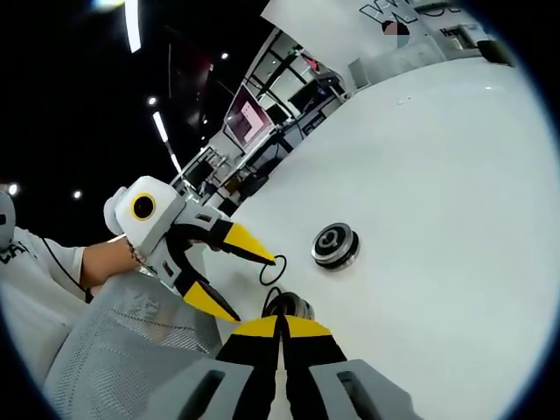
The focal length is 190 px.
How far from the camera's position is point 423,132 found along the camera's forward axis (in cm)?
18.4

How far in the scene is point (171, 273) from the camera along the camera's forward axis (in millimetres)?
153

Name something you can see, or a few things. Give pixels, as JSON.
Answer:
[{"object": "loose ring", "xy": [272, 270]}]

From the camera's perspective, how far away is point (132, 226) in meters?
0.138

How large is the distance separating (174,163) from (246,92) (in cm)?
429.6

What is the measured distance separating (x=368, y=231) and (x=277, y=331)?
0.123 metres

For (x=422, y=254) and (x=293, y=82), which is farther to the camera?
(x=293, y=82)

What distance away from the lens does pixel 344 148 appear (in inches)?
13.43

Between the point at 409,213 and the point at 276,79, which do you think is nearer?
the point at 409,213

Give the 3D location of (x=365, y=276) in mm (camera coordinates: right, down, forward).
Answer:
(66, 42, 131)

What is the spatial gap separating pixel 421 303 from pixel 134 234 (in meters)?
0.243

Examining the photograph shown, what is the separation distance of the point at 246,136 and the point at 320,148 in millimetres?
486

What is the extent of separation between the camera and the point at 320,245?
0.161 m

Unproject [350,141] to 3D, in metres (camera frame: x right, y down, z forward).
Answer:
(0.145, -0.172, 0.344)

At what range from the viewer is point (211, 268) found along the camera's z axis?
1.298 ft

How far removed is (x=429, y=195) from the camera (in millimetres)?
128

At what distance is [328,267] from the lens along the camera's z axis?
153mm

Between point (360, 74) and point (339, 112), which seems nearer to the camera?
point (339, 112)
